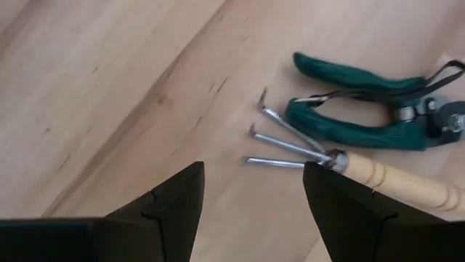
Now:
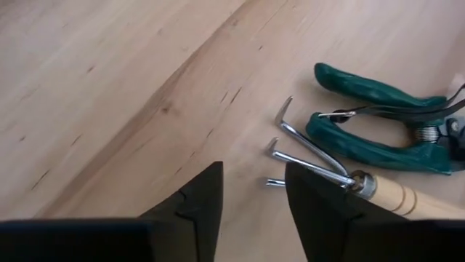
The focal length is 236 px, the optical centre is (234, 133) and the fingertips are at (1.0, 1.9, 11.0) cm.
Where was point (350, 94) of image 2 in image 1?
[326, 80]
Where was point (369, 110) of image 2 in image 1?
[343, 94]
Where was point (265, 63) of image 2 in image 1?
[249, 54]
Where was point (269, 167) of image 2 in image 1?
[253, 147]
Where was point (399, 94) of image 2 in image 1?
[374, 79]
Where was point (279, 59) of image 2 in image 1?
[262, 49]
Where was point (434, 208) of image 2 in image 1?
[404, 181]
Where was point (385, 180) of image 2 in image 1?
[358, 157]
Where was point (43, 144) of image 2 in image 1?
[63, 134]
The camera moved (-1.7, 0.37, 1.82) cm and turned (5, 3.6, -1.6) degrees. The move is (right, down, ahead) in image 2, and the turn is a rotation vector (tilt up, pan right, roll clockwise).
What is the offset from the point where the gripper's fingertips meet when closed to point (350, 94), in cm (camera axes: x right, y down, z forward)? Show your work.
Match in image 1: (326, 80)
Lens distortion: small
Without the rotation = (326, 80) rotated by (-5, -3.6, 1.6) degrees = (309, 104)
Shift in x = 309 − 350 = -41 px
Pixels from centre = 309 − 234 = 75 px
Depth = (focal length × move right − pixels from centre × move ahead) / shift = (236 × (-1.7) − 75 × 1.82) / (-41) = (-401.2 − 136.5) / (-41) = -537.7 / (-41) = 13.1 cm
Right of the camera = (x − centre x) × depth / focal length = (350 − 234) × 13.1 / 236 = 6.4 cm
Down from the camera = (y − centre y) × depth / focal length = (94 − 133) × 13.1 / 236 = -2.2 cm
From the fingertips = (right, down, depth) − fingertips = (6.4, -2.2, 13.1) − (1.0, 1.9, 11.0) = (5.4, -4.1, 2.1) cm
Between the fingers? no
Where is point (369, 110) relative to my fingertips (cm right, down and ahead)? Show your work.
Match in image 1: (343, 94)
Lens distortion: small
Without the rotation = (343, 94) rotated by (-5, -3.6, 1.6) degrees = (325, 118)
Shift in x = 325 − 369 = -44 px
Pixels from centre = 325 − 234 = 91 px
Depth = (focal length × move right − pixels from centre × move ahead) / shift = (236 × (-1.7) − 91 × 1.82) / (-44) = (-401.2 − 165.62) / (-44) = -566.82 / (-44) = 12.9 cm
Right of the camera = (x − centre x) × depth / focal length = (369 − 234) × 12.9 / 236 = 7.4 cm
Down from the camera = (y − centre y) × depth / focal length = (110 − 133) × 12.9 / 236 = -1.3 cm
From the fingertips = (right, down, depth) − fingertips = (7.4, -1.3, 12.9) − (1.0, 1.9, 11.0) = (6.4, -3.2, 1.9) cm
Between the fingers? no
